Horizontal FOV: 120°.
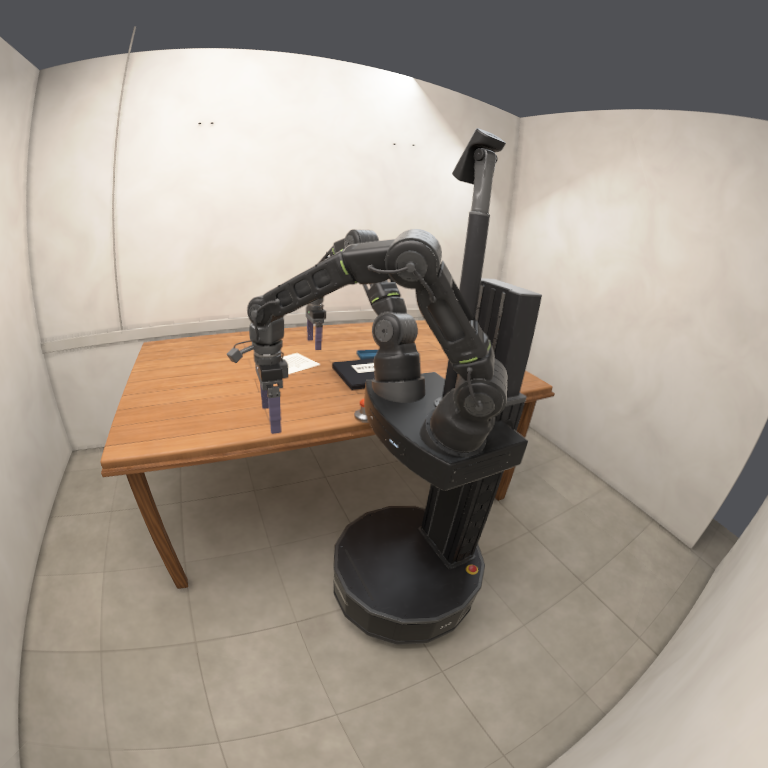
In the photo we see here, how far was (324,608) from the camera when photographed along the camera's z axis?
1.286m

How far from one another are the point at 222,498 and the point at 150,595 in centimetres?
69.5

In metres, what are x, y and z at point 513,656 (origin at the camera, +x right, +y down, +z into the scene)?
(0.509, 1.072, 1.103)

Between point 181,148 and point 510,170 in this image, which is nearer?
point 181,148

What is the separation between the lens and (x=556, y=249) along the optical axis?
2.297 meters

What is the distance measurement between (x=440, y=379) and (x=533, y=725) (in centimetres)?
132.5

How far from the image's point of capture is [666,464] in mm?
1716

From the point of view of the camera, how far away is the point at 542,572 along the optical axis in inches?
58.97

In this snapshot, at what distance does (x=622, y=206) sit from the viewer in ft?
5.744

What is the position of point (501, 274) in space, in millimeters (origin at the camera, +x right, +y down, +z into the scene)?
(972, -906, 2840)

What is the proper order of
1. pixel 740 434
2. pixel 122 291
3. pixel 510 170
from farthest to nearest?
1. pixel 510 170
2. pixel 122 291
3. pixel 740 434

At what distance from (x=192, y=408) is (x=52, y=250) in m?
1.442

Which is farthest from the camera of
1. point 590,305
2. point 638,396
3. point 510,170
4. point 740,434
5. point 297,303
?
point 510,170

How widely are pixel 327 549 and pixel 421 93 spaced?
9.089 ft

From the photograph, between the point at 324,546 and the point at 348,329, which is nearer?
the point at 324,546

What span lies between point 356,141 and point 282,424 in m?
1.783

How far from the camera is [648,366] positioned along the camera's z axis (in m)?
1.800

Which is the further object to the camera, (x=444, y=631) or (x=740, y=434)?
(x=740, y=434)

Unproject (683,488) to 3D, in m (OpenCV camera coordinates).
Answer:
(1.773, 0.619, 1.602)

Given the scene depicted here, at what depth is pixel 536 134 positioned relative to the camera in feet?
7.148

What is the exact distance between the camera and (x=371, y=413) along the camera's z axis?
101.9 centimetres

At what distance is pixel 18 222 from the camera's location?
111.2 cm

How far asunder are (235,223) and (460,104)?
1762 millimetres
